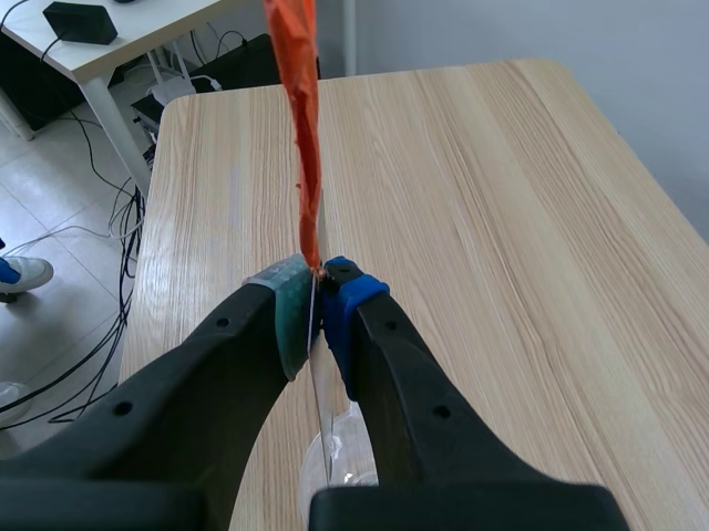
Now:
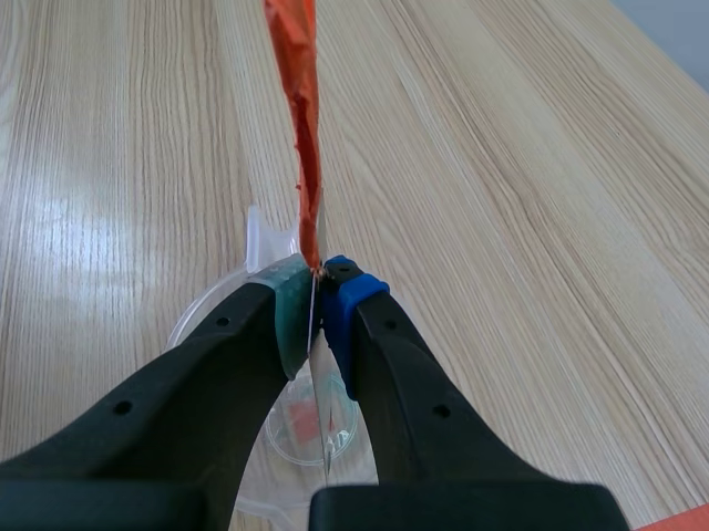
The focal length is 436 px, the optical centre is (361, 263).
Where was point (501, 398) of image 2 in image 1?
hidden
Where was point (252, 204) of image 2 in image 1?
hidden
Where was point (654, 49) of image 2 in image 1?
[671, 207]
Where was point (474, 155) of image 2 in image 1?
[510, 301]
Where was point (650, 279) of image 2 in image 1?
[642, 422]
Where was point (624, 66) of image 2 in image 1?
[643, 224]
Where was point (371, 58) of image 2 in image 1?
[434, 206]
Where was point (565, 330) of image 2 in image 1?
[568, 458]
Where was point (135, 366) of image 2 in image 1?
[255, 453]
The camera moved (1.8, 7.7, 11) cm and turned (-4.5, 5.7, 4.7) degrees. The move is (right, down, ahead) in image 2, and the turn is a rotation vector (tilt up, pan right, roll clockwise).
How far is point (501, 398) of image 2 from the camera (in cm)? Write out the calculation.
In image 1: hidden, so can't triangulate
Depth ≈ 24.3 cm
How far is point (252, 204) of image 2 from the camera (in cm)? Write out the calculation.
In image 1: hidden, so can't triangulate
Depth ≈ 30.6 cm
